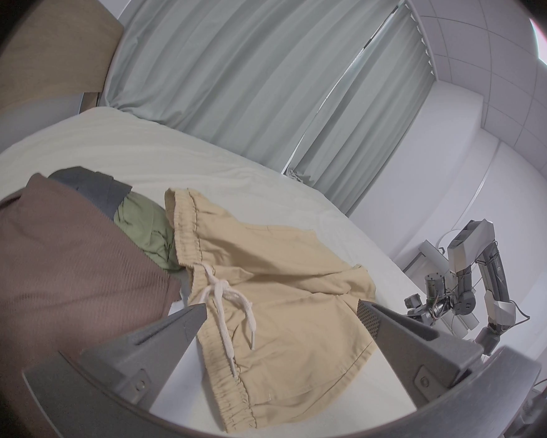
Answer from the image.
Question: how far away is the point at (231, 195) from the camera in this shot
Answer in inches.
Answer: In this image, the depth of the point at (231, 195) is roughly 19 in.

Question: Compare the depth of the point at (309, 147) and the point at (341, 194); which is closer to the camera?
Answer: Between the point at (309, 147) and the point at (341, 194), the lens is nearest to the point at (309, 147).

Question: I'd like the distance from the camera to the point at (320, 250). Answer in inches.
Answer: The distance between the camera and the point at (320, 250) comes out to 19 in.

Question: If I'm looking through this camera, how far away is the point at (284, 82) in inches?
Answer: In camera coordinates, the point at (284, 82) has a depth of 36 in.

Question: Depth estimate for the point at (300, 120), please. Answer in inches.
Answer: From where the picture was taken, the point at (300, 120) is about 45 in away.

